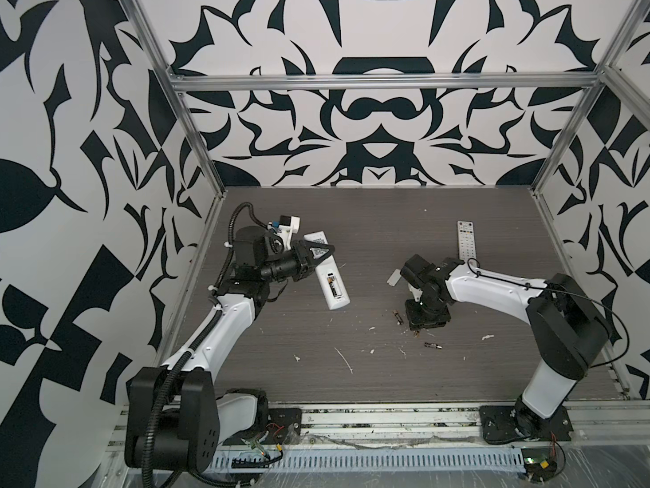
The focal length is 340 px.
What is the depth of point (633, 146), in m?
0.839
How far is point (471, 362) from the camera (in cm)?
84.8
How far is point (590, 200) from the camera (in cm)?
99.6
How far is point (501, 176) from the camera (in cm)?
124.9
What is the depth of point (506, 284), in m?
0.556
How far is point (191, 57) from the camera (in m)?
0.912
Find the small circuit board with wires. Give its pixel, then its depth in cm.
(540, 464), 71.0 cm
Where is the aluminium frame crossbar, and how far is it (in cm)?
(177, 81), 93.9 cm
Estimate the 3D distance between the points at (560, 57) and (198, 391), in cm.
111.1
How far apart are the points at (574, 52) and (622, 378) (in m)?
0.864
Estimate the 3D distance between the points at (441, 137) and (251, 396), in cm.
90.5
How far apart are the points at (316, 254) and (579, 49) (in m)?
0.882
